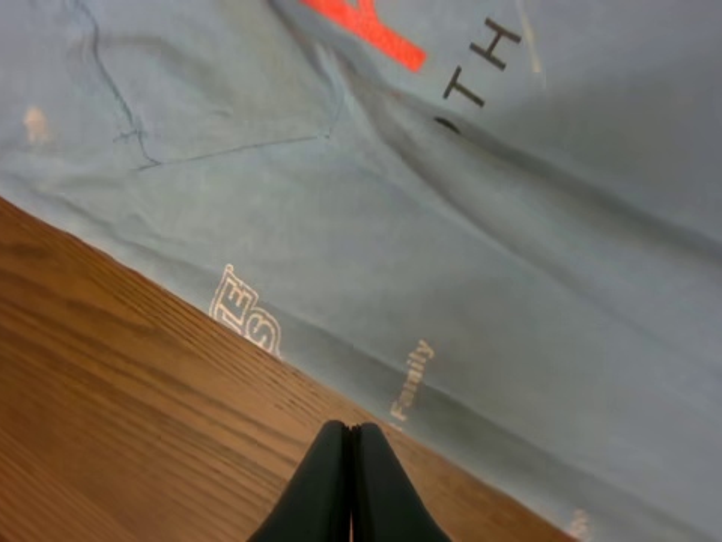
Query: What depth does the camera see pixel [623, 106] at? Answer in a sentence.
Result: Pixel [623, 106] is at a depth of 0.157 m.
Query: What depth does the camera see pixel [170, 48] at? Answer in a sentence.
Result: Pixel [170, 48] is at a depth of 0.192 m.
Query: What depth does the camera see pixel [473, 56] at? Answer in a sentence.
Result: Pixel [473, 56] is at a depth of 0.166 m.
